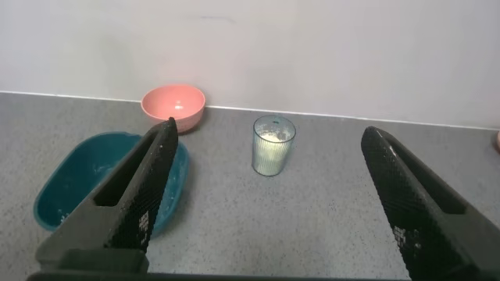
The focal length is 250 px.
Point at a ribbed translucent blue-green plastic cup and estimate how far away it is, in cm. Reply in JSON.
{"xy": [273, 127], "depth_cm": 51.9}
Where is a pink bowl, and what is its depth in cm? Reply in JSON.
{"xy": [174, 101], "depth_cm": 65.1}
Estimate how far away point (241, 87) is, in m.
0.669
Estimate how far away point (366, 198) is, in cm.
52.3
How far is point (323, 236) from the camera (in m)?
0.455
